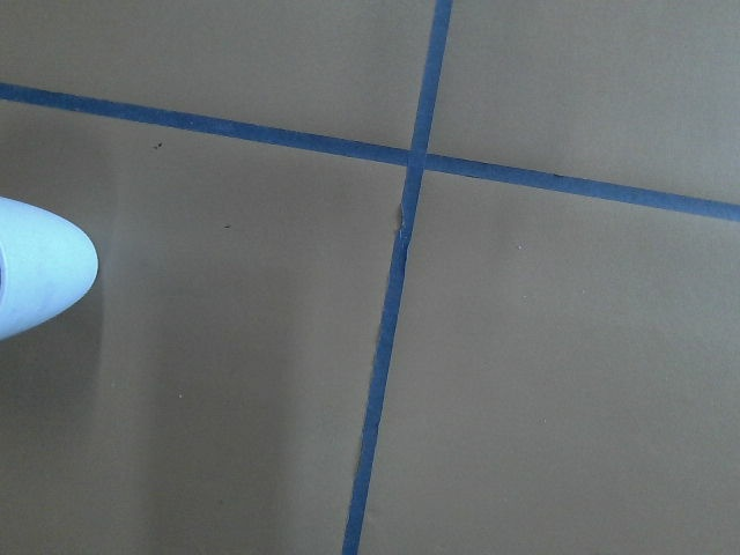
How far off is the spot at pixel (624, 467) from whoever took this picture? (in mm) Around 348 mm
distance from camera to the spot at pixel (441, 323)? (in mm) Around 341 mm
Distance of the spot at pixel (709, 318) from the lens? (in mm) Around 342 mm
